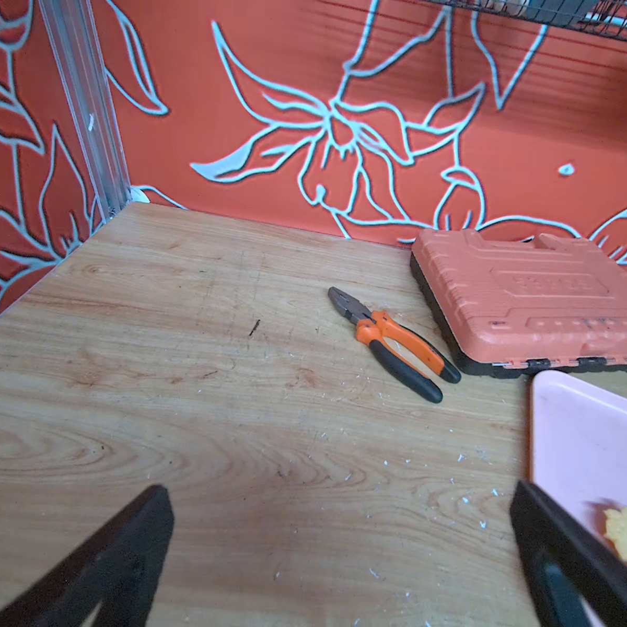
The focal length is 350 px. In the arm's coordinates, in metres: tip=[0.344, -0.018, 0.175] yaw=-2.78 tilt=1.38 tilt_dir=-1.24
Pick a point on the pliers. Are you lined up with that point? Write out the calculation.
Pliers: at (375, 325)
Spot straight below the gripper: below the image
Offset right in the image ≈ 0.060 m
Offset up in the image ≈ 0.235 m
Image right, in the arm's axes = (cos(yaw), sin(yaw)) = (cos(-2.78), sin(-2.78)) = (-0.935, -0.354)
Image up, in the arm's axes = (-sin(yaw), cos(yaw)) = (0.354, -0.935)
Move = offset right × image right + offset up × image up = 0.060 × (-0.935, -0.354) + 0.235 × (0.354, -0.935) = (0.027, -0.241) m
Target = tip + move = (0.344, -0.018) + (0.027, -0.241) = (0.371, -0.259) m
Length of the move = √(0.027² + (-0.241)²) = 0.243 m
Lined up (within 0.02 m)? 0.243 ≥ 0.02, so no
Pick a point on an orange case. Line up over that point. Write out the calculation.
Orange case: at (535, 305)
Spot straight below the gripper: below the image
Offset right in the image ≈ 0.219 m
Offset up in the image ≈ 0.240 m
Image right, in the arm's axes = (cos(yaw), sin(yaw)) = (cos(-2.78), sin(-2.78)) = (-0.935, -0.354)
Image up, in the arm's axes = (-sin(yaw), cos(yaw)) = (0.354, -0.935)
Move = offset right × image right + offset up × image up = 0.219 × (-0.935, -0.354) + 0.240 × (0.354, -0.935) = (-0.120, -0.302) m
Target = tip + move = (0.344, -0.018) + (-0.120, -0.302) = (0.224, -0.320) m
Length of the move = √((-0.120)² + (-0.302)²) = 0.325 m
Lined up to begin with (within 0.02 m)? 0.325 ≥ 0.02, so no
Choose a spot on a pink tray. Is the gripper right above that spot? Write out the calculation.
Pink tray: at (605, 442)
Spot straight below the gripper: below the image
Offset right in the image ≈ 0.267 m
Offset up in the image ≈ 0.134 m
Image right, in the arm's axes = (cos(yaw), sin(yaw)) = (cos(-2.78), sin(-2.78)) = (-0.935, -0.354)
Image up, in the arm's axes = (-sin(yaw), cos(yaw)) = (0.354, -0.935)
Move = offset right × image right + offset up × image up = 0.267 × (-0.935, -0.354) + 0.134 × (0.354, -0.935) = (-0.202, -0.220) m
Target = tip + move = (0.344, -0.018) + (-0.202, -0.220) = (0.142, -0.238) m
Length of the move = √((-0.202)² + (-0.220)²) = 0.299 m
Lined up (within 0.02 m)? 0.299 ≥ 0.02, so no
